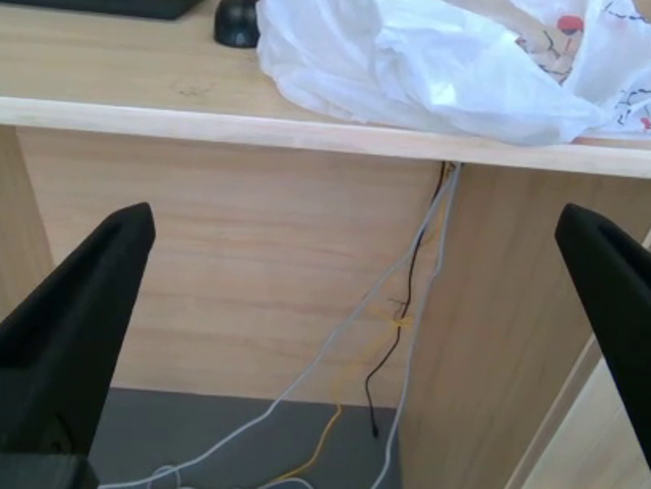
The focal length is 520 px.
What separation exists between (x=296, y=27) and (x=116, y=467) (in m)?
1.140

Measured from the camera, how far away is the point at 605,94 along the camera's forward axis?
0.345 metres

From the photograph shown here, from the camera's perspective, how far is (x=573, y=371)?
496 millimetres

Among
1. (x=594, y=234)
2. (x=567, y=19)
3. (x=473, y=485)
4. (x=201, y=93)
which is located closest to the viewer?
(x=594, y=234)

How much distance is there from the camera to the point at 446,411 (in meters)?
0.888

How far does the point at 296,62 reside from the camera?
367 millimetres

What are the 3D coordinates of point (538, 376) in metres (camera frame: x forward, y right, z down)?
(0.562, 0.225, 0.142)

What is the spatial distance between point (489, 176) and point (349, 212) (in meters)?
0.298

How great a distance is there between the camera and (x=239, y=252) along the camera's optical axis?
3.405ft

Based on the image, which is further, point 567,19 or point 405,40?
point 567,19

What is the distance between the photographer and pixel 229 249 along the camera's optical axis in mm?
1033

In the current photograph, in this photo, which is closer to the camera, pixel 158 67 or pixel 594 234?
pixel 594 234

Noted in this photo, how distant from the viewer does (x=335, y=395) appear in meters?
1.301

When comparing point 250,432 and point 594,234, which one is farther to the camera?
point 250,432

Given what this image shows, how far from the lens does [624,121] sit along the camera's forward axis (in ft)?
1.075

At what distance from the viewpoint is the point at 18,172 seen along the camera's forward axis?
913 millimetres

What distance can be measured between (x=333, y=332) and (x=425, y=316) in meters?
0.224

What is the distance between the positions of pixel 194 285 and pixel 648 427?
106.2cm

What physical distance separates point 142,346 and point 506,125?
45.50 inches

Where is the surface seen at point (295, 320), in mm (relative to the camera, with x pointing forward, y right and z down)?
(1148, -71, 171)

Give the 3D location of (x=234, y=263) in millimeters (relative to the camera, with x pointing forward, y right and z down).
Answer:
(1057, -188, 42)

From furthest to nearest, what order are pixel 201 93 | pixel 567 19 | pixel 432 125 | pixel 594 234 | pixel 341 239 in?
pixel 341 239, pixel 567 19, pixel 201 93, pixel 432 125, pixel 594 234

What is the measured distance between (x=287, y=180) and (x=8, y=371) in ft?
2.831
